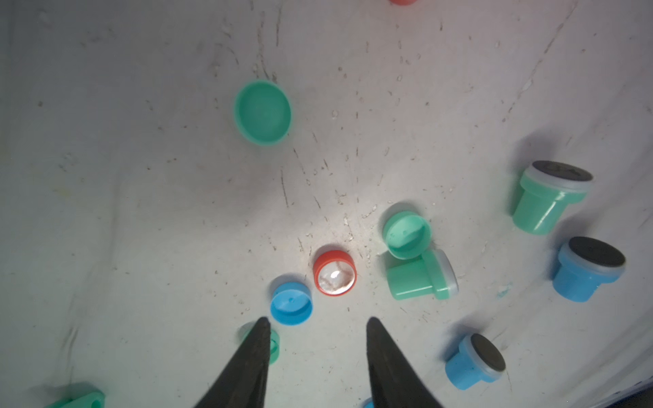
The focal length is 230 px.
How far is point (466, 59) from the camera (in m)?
0.111
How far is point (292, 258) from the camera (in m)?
0.139
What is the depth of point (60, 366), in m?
0.151
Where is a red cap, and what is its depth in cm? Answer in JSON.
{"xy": [335, 274], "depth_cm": 13.6}
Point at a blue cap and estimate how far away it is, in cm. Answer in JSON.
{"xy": [292, 304], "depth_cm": 14.8}
